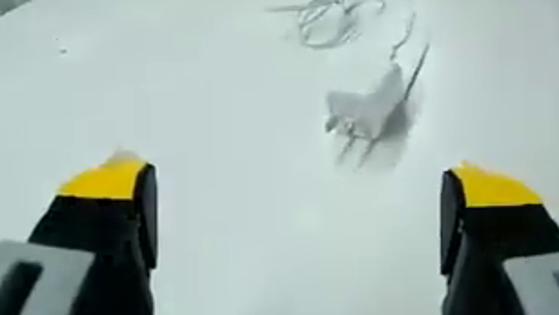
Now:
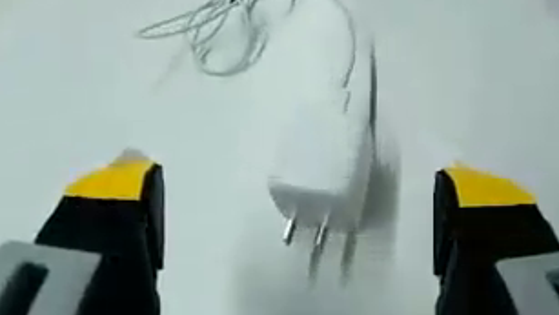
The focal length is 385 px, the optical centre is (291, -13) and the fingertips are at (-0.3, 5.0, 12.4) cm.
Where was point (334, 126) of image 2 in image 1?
[378, 65]
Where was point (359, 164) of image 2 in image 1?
[387, 86]
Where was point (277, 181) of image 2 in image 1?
[330, 90]
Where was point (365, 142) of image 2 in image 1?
[399, 79]
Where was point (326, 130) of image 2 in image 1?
[372, 66]
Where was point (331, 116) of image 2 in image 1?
[377, 57]
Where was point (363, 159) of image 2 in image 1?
[392, 86]
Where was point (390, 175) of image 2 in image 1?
[412, 113]
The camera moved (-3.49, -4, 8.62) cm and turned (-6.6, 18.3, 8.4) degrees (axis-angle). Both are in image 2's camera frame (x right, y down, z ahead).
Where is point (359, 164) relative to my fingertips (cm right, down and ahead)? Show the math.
In image 1: (387, 86)
Lens distortion: too large to triangulate
Estimated depth: about 13.4 cm
Right of the camera: about 2.6 cm
Down from the camera: about 6.7 cm
Offset = (right, down, depth) - fingertips = (2.6, 6.7, 13.4) - (-0.3, 5.0, 12.4) = (2.9, 1.7, 1.0) cm
Is that point where the fingertips would close? maybe
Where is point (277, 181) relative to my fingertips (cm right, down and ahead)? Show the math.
In image 1: (330, 90)
Lens distortion: too large to triangulate
Estimated depth: about 13.2 cm
Right of the camera: about -0.5 cm
Down from the camera: about 7.3 cm
Offset = (right, down, depth) - fingertips = (-0.5, 7.3, 13.2) - (-0.3, 5.0, 12.4) = (-0.2, 2.3, 0.8) cm
Is that point where the fingertips would close? no
